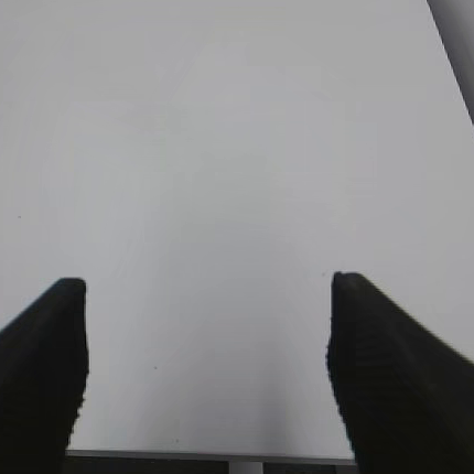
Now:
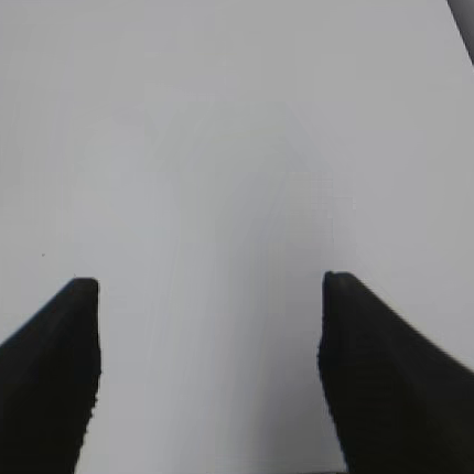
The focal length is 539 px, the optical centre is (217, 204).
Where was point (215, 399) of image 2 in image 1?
[165, 362]
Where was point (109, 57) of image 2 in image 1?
[93, 17]
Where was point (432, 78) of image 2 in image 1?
[417, 83]
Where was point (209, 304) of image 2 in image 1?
[170, 263]
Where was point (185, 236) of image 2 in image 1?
[152, 193]
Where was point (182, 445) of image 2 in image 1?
[120, 409]
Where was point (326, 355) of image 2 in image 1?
on the gripper
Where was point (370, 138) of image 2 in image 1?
[354, 126]
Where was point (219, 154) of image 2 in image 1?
[198, 121]
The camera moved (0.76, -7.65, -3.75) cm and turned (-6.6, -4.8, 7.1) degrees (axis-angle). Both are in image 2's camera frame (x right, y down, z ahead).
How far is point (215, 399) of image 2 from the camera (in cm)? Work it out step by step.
Same point in image 1: (165, 362)
Lens distortion: small
Corrected for the turn = (165, 362) rotated by (6.6, 4.8, -7.1) degrees = (227, 298)
Disparity in y = 298 − 399 = -101 px
Pixels from centre = 298 − 204 = 94 px
Depth = (focal length × move down − pixels from centre × move ahead) ÷ disparity = (539 × (-7.65) − 94 × (-3.75)) ÷ (-101) = (-4123.35 − (-352.5)) ÷ (-101) = -3770.85 ÷ (-101) = 37.3 cm
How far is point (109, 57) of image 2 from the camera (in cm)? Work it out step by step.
Same point in image 1: (93, 17)
Lens distortion: small
Corrected for the turn = (93, 17) rotated by (6.6, 4.8, -7.1) degrees = (109, -37)
Disparity in y = -37 − 57 = -94 px
Pixels from centre = -37 − 204 = -241 px
Depth = (focal length × move down − pixels from centre × move ahead) ÷ disparity = (539 × (-7.65) − (-241) × (-3.75)) ÷ (-94) = (-4123.35 − 903.75) ÷ (-94) = -5027.1 ÷ (-94) = 53.5 cm
